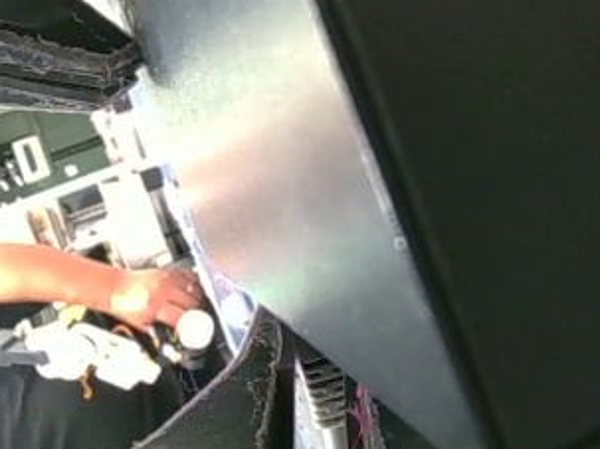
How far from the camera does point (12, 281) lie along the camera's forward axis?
1.073 meters

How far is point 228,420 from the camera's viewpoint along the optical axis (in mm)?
89

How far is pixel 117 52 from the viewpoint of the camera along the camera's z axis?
5.42 inches

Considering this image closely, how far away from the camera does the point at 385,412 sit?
0.088 m

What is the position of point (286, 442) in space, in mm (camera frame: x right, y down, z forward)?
(-1, 24, 86)

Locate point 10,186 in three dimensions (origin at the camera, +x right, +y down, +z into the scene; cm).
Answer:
(-186.0, -24.5, 507.2)

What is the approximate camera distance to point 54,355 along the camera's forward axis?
40.70 inches

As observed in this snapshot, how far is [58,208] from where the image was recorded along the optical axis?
3.814m

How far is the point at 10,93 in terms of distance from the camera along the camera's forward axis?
133 millimetres

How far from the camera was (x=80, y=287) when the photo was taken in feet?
3.491

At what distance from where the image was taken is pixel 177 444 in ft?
0.267
